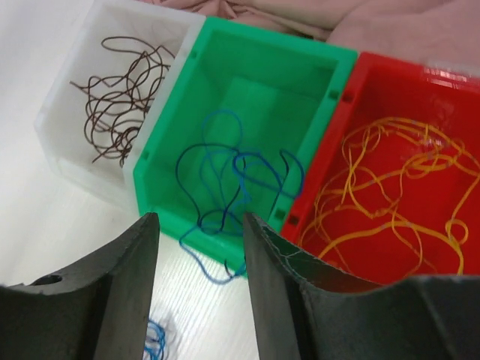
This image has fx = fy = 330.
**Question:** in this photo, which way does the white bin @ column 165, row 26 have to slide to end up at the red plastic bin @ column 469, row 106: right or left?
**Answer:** right

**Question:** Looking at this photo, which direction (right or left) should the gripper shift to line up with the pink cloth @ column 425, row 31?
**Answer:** right

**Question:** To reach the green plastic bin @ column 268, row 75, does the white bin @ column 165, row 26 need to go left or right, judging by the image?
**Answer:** right

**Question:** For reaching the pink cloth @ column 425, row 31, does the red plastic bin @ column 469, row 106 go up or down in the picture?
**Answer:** up

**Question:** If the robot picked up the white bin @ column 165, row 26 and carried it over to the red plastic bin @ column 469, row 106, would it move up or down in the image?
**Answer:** down

